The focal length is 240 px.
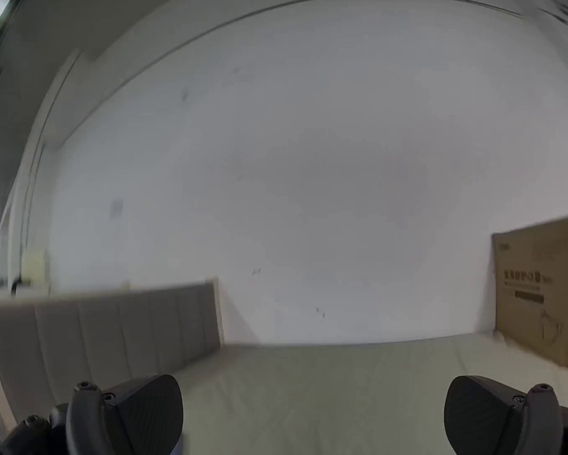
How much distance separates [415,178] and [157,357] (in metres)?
1.422

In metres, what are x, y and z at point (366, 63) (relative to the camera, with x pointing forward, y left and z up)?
(1.238, -0.472, 1.071)

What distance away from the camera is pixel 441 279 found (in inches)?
36.96

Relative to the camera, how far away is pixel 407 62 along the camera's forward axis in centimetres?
114.7

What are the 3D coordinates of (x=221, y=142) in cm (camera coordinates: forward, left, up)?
(148.4, 41.2, 56.1)

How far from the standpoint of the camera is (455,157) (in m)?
0.991

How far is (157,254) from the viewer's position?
1533mm

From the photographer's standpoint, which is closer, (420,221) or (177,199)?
(420,221)

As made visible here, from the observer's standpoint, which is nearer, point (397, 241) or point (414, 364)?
point (414, 364)

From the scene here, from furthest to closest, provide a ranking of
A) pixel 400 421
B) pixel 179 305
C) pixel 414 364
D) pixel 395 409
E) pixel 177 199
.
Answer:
pixel 177 199 > pixel 179 305 > pixel 414 364 > pixel 395 409 > pixel 400 421

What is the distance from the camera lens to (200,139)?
155.9 centimetres

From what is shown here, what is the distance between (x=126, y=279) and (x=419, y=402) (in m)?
2.028

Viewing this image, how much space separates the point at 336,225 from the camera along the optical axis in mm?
1154

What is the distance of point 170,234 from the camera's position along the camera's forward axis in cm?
151.5

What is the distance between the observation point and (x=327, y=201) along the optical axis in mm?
1187

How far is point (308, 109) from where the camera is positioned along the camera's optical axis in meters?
1.309

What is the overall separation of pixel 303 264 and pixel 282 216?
27.7cm

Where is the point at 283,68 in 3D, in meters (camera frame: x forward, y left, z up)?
(1.435, 0.038, 1.106)

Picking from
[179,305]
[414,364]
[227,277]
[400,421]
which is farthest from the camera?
[227,277]

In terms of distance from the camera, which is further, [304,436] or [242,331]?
[242,331]

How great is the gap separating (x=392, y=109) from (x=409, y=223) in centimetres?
65.8

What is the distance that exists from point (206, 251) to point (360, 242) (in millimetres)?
891

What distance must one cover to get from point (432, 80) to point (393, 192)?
812 millimetres
